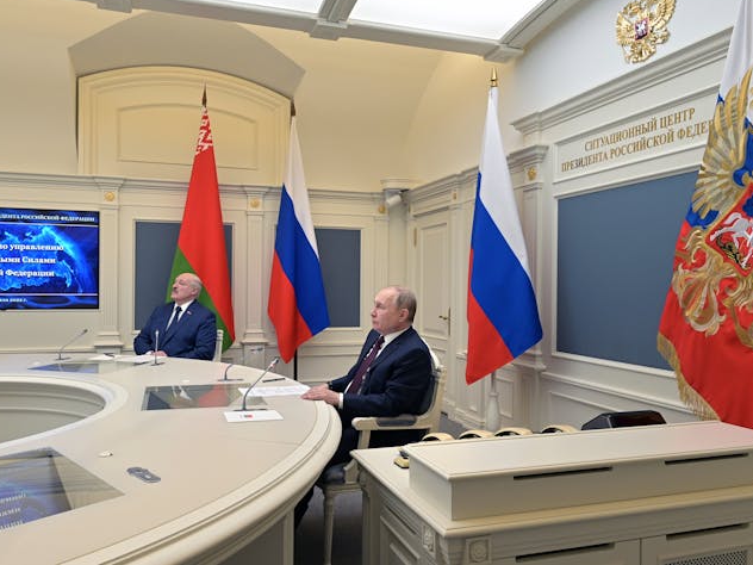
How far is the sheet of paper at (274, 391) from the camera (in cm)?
252.7
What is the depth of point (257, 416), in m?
2.005
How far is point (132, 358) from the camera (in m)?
3.403
